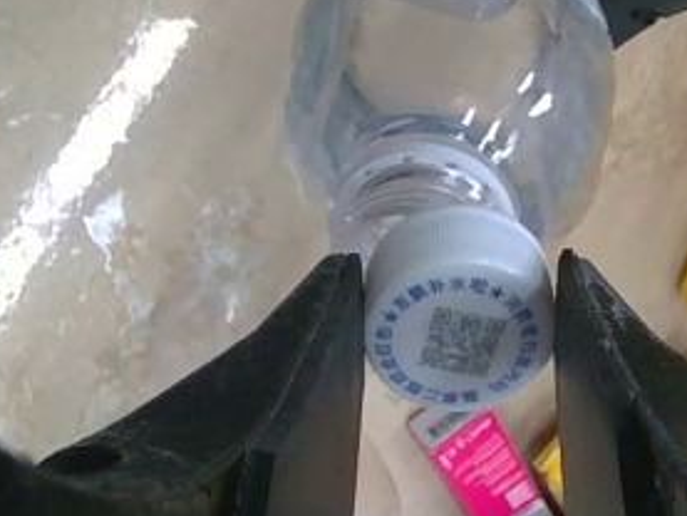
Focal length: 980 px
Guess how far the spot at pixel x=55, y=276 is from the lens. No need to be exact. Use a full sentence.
The spot at pixel x=55, y=276 is at a depth of 43 centimetres.

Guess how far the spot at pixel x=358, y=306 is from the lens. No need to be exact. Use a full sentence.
The spot at pixel x=358, y=306 is at a depth of 12 centimetres.

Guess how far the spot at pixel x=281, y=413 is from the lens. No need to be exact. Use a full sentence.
The spot at pixel x=281, y=413 is at a depth of 9 centimetres.

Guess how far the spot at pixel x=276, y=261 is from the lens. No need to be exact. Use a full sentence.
The spot at pixel x=276, y=261 is at a depth of 46 centimetres.

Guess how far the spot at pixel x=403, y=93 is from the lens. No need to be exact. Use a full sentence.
The spot at pixel x=403, y=93 is at a depth of 18 centimetres.

